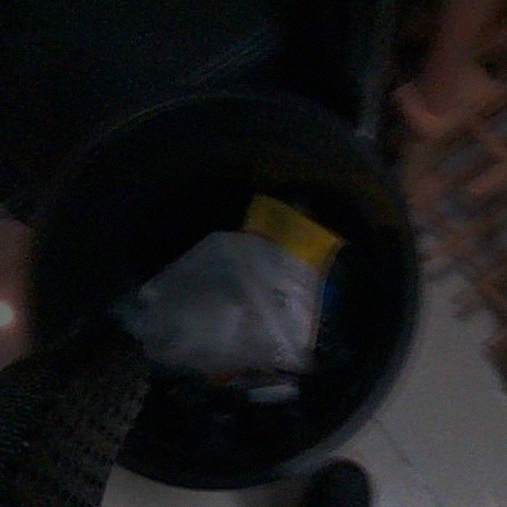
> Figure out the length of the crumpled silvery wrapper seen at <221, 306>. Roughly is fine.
around 17cm
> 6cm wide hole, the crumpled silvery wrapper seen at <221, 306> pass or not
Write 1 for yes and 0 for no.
0
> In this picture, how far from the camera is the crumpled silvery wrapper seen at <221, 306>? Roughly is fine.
around 50cm
